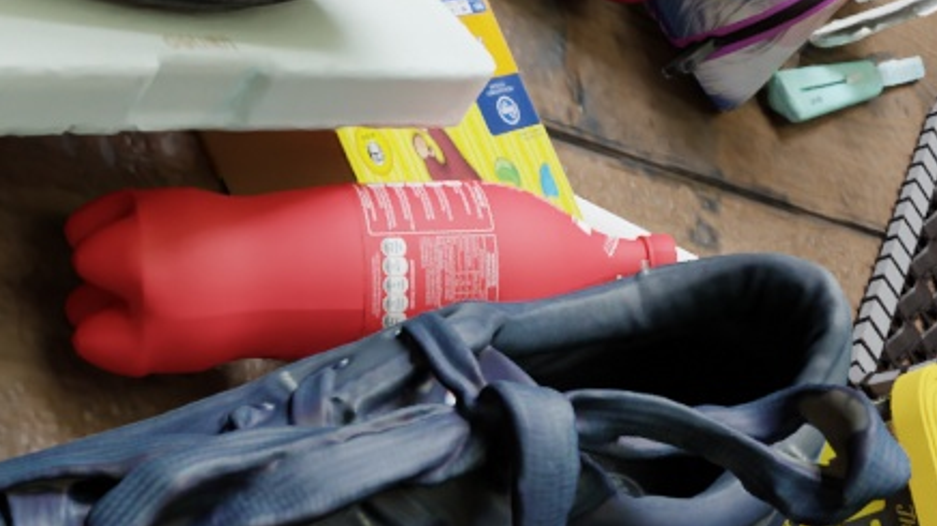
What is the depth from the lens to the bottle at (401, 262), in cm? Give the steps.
Edge pixels: (73, 269), (683, 258)
Physical size across the view: about 14.2 cm
Size in the image = sqrt((683 - 73)^2 + (269 - 258)^2) = 610 px
Focal length: about 1970 px
Distance = focal length * physical size / size in the image = 1970 * 14.2 / 610 = 45.9 cm
